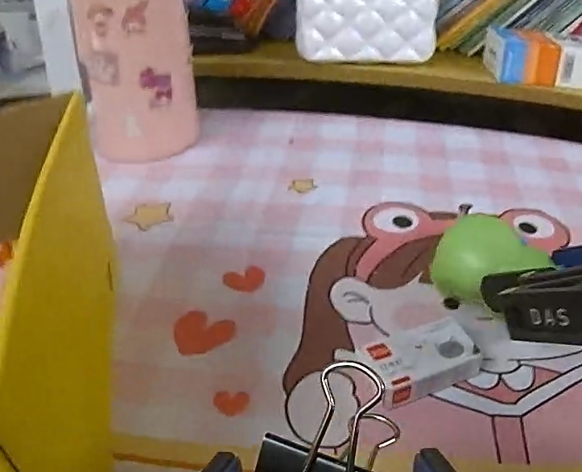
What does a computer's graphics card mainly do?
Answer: It processes and produces the images shown on the screen.
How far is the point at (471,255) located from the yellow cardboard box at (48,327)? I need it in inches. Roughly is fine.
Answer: About 8 in.
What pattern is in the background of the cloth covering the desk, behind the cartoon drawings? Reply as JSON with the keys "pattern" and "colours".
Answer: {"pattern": "checked", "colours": ["pink", "white"]}
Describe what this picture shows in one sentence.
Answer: A desk covered with a cartoon-printed cloth holds a yellow box or holder, a pink bottle, a green pear-shaped object, a small white box and black binder clips, with a shelf of items behind.
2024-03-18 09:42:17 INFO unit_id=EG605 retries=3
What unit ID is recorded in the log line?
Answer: EG605
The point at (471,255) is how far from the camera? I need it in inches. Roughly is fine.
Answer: About 12 in.
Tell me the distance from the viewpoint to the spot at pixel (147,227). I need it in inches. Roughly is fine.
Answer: About 16 in.
